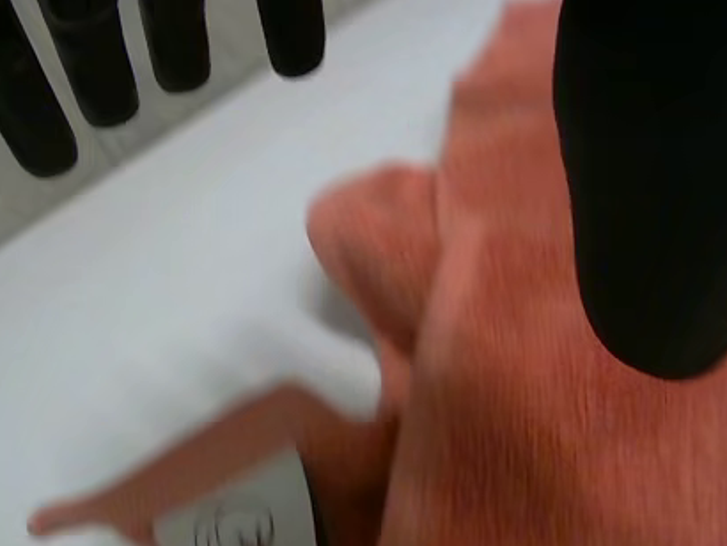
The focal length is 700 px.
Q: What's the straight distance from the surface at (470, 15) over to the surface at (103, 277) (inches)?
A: 14.0in
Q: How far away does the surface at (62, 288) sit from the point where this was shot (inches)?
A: 18.2in
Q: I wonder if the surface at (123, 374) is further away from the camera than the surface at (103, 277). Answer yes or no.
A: no
